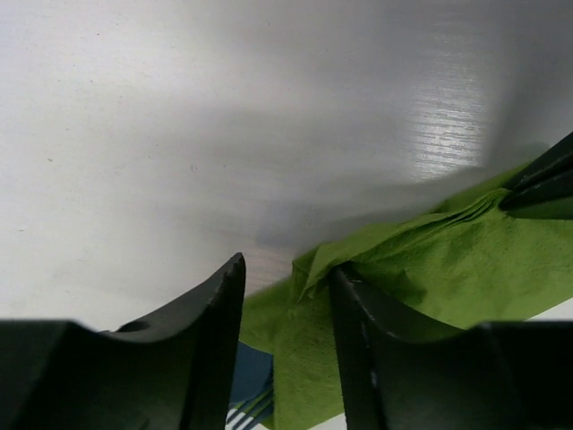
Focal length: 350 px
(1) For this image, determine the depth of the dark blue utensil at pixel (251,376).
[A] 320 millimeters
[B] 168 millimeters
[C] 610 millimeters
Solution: B
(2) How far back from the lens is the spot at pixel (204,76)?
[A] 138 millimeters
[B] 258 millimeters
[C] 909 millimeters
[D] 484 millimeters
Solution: A
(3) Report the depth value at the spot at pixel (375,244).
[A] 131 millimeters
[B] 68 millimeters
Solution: A
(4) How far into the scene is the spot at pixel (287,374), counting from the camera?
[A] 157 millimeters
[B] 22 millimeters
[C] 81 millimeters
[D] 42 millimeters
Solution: A
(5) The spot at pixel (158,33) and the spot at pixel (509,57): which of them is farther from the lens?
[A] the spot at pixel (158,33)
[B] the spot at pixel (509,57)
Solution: A
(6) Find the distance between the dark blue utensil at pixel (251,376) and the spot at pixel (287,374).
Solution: 22 millimeters.
